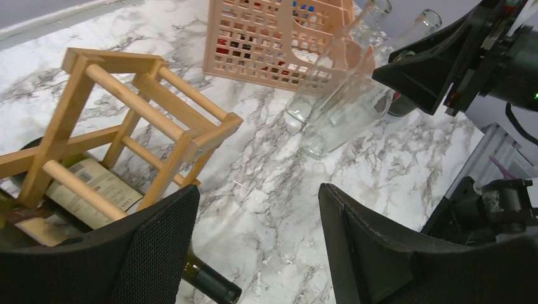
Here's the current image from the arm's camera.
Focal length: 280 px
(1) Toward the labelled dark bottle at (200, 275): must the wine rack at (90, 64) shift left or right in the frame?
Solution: right
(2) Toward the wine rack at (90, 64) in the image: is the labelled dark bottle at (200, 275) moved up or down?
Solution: up
